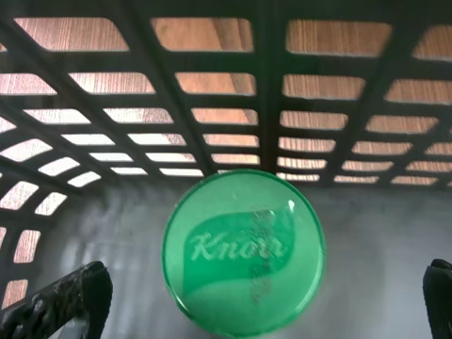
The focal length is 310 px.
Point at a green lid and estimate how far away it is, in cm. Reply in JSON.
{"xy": [244, 249], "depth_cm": 11.8}
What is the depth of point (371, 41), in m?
0.083
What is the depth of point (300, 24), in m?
0.080
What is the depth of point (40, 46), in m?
0.090
